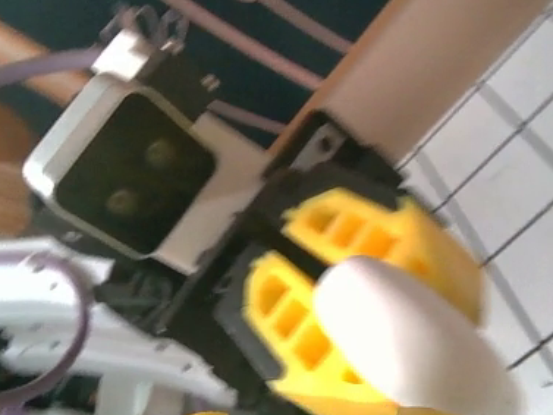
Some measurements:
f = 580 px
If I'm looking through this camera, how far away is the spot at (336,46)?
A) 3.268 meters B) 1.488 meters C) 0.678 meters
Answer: C
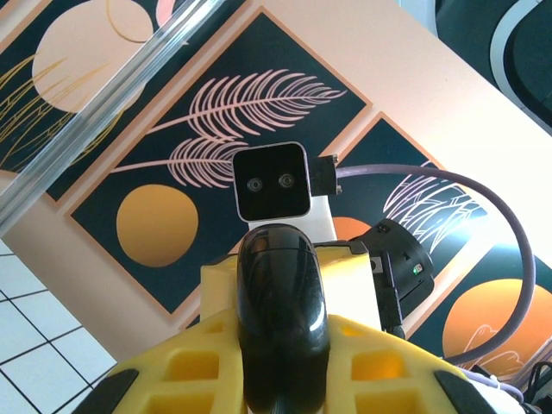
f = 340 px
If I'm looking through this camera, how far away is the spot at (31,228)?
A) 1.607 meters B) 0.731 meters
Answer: B
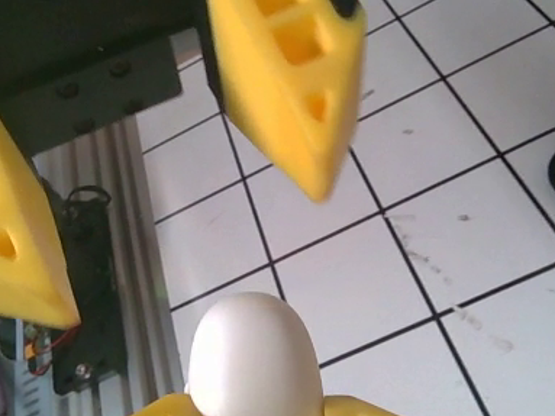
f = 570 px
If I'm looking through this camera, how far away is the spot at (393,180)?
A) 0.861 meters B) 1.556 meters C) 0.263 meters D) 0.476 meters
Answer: D
